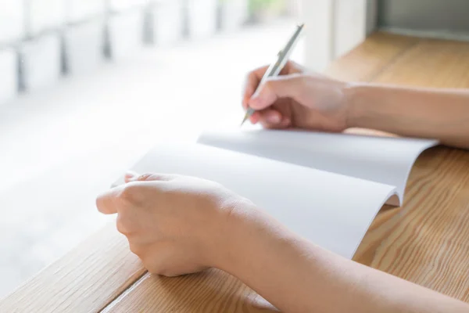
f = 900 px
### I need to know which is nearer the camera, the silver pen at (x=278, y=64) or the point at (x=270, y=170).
point at (x=270, y=170)

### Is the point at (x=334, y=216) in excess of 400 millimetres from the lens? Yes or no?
Yes.

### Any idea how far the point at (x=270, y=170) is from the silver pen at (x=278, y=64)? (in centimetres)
18.7

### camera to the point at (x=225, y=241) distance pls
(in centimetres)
66.5

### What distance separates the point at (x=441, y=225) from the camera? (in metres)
0.733

